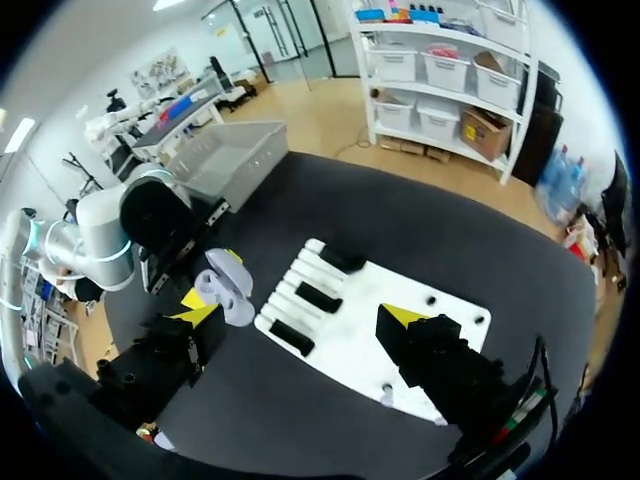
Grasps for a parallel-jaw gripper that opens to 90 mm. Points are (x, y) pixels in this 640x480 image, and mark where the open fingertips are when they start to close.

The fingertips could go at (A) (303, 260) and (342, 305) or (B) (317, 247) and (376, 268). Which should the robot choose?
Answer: B

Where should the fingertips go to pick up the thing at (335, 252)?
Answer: [[334, 277], [351, 249]]

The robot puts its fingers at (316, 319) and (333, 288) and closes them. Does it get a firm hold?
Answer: Yes

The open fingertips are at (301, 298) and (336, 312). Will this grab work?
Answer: No

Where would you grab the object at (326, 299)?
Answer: [[311, 314], [328, 287]]

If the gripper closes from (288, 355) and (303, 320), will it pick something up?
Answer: Yes

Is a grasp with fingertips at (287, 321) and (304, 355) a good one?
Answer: No

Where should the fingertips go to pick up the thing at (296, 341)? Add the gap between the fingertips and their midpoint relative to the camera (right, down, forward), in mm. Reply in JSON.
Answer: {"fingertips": [[287, 351], [304, 325]], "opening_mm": 42, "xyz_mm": [-14, 131, 241]}

